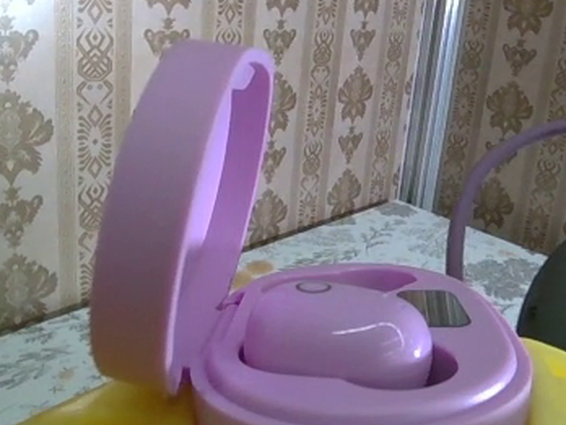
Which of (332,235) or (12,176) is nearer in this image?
(12,176)

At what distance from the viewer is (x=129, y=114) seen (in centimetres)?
57.8

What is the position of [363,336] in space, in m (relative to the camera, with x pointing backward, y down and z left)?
(-0.068, 0.013, -0.009)

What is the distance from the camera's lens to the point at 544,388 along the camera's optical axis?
0.071 metres

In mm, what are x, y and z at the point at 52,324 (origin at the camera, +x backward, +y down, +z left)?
(-563, 92, 190)

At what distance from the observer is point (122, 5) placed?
0.538 meters

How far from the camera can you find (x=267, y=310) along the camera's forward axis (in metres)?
0.075

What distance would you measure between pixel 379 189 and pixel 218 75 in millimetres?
850

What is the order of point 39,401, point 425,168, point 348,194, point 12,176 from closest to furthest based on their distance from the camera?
1. point 39,401
2. point 12,176
3. point 348,194
4. point 425,168

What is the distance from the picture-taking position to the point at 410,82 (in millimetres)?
866

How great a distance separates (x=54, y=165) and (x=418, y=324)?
520 mm

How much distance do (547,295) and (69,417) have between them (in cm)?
18.0

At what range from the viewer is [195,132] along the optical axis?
5.7 centimetres

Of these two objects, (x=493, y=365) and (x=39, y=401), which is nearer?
(x=493, y=365)

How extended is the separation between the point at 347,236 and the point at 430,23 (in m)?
0.321

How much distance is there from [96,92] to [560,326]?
45.2cm

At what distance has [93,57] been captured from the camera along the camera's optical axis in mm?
537

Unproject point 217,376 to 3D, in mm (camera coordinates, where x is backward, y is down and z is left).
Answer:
(-67, 17, 6)

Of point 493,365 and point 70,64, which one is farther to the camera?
point 70,64

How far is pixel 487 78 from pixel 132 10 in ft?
1.616

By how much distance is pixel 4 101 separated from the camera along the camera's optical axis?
50.0 centimetres

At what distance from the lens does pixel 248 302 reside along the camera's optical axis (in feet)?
0.283

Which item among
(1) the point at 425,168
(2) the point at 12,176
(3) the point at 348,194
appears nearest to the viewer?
(2) the point at 12,176
